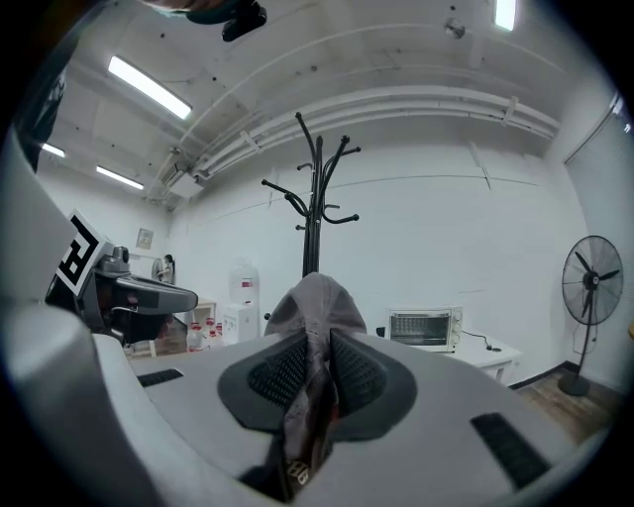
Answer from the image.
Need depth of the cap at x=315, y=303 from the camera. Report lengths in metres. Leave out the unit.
0.108
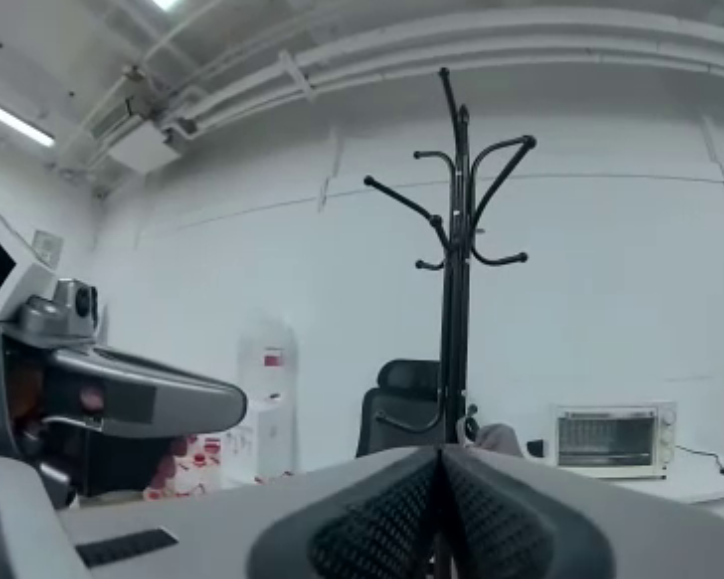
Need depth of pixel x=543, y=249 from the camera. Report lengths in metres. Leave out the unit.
1.338
